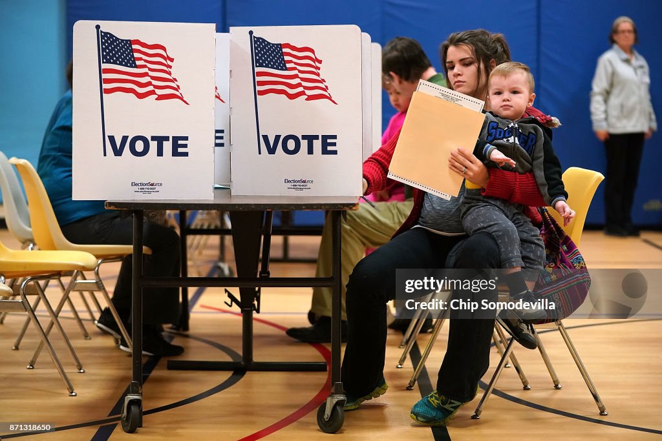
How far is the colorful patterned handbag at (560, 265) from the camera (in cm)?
486.7
